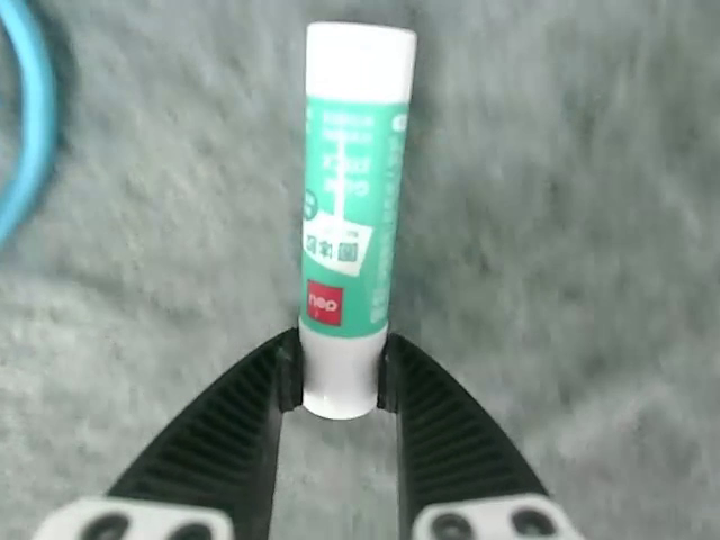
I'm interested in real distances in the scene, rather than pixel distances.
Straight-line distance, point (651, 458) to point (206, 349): five inches.
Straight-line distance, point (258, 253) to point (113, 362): two inches.
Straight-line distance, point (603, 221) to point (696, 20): two inches.
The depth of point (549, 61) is four inches.
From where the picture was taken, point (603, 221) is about five inches away.
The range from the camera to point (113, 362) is five inches.
